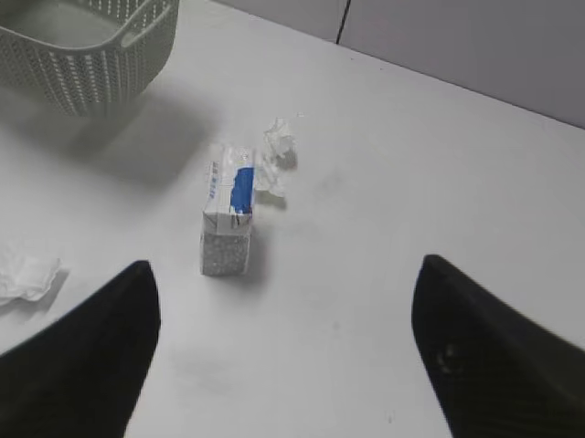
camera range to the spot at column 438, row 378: 108 millimetres.
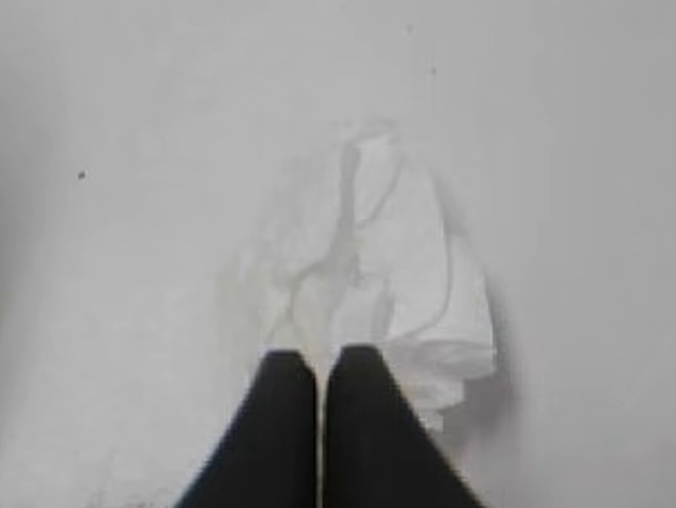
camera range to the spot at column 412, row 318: 158 millimetres.
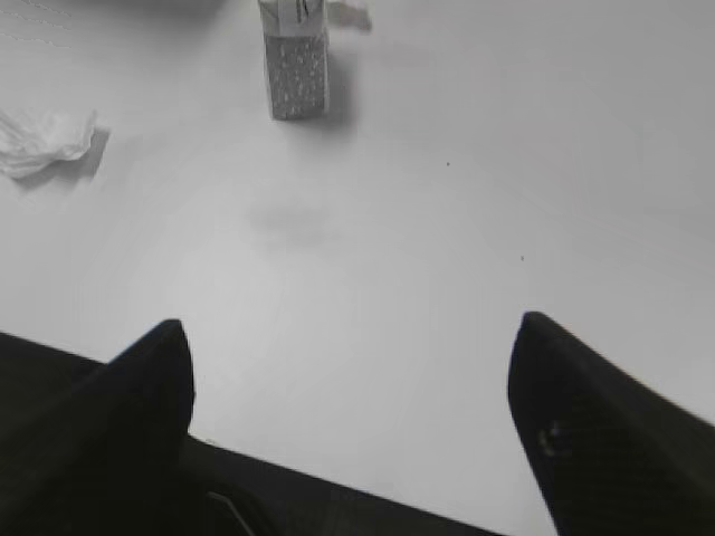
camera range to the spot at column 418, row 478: 296 millimetres.
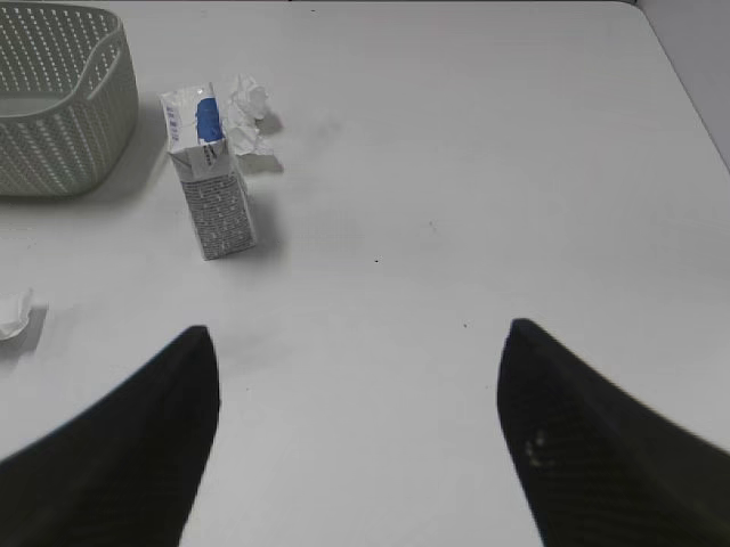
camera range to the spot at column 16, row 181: 423 millimetres.
